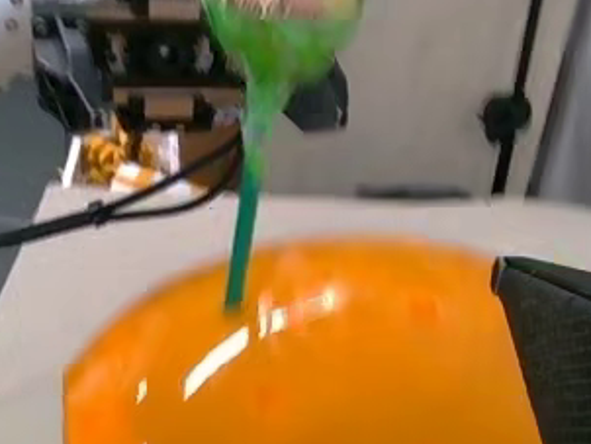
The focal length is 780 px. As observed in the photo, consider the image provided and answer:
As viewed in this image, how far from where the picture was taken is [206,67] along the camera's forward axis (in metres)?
0.287

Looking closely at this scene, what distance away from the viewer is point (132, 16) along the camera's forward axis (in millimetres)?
272

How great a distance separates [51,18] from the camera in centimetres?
28.5

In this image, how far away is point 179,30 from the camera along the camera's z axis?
0.276 m
